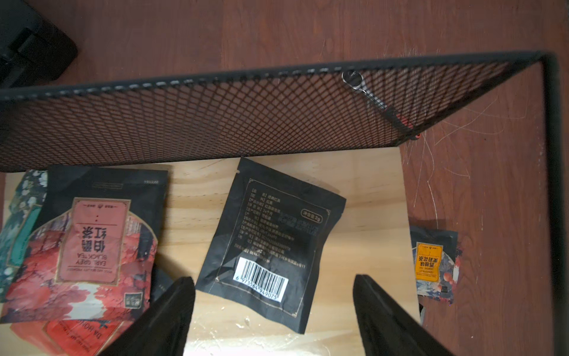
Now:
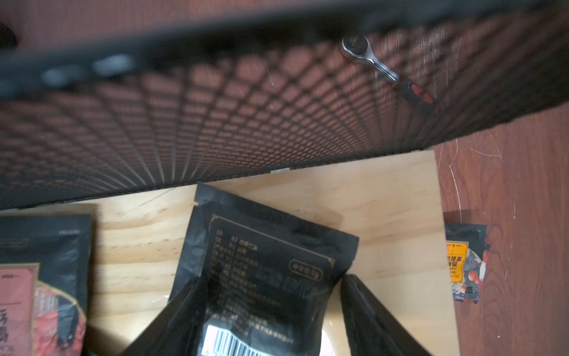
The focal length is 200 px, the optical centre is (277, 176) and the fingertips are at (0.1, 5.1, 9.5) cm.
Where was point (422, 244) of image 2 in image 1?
[391, 209]
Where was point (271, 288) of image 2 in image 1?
[288, 228]
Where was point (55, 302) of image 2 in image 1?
[139, 227]
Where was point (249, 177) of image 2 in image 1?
[275, 155]
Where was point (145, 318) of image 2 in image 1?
[195, 248]
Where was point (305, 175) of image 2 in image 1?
[313, 156]
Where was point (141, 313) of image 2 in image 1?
[193, 245]
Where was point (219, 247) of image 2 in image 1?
[253, 200]
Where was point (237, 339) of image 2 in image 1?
[260, 267]
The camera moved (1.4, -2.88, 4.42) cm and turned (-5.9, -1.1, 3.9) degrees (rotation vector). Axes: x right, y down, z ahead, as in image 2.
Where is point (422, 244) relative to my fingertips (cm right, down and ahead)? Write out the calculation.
Match in image 1: (391, 209)
Lens distortion: small
With the camera's turn undone = (391, 209) rotated by (5.9, 1.1, -3.9) degrees = (396, 180)
Parallax in y = 180 - 244 = -64 px
Pixels from centre = 180 - 176 = 4 px
Depth = (focal length × move down - pixels from centre × move ahead) / parallax = (200 × (-2.88) - 4 × 4.42) / (-64) = (-576 - 17.68) / (-64) = -593.68 / (-64) = 9.3 cm
Right of the camera ≈ 6.8 cm
Down from the camera ≈ 3.0 cm
From the fingertips = (right, down, depth) - fingertips = (6.8, 3.0, 9.3) - (0.1, 5.1, 9.5) = (6.7, -2.1, -0.2) cm
Between the fingers? no
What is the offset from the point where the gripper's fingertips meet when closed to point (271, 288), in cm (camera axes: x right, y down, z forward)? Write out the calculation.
Match in image 1: (288, 228)
Lens distortion: small
With the camera's turn undone = (288, 228) rotated by (5.9, 1.1, -3.9) degrees = (294, 206)
Parallax in y = 206 - 288 = -82 px
Pixels from centre = 206 - 176 = 30 px
Depth = (focal length × move down - pixels from centre × move ahead) / parallax = (200 × (-2.88) - 30 × 4.42) / (-82) = (-576 - 132.6) / (-82) = -708.6 / (-82) = 8.6 cm
Right of the camera ≈ -0.2 cm
Down from the camera ≈ 4.5 cm
From the fingertips = (right, down, depth) - fingertips = (-0.2, 4.5, 8.6) - (0.1, 5.1, 9.5) = (-0.3, -0.6, -0.9) cm
Between the fingers? yes
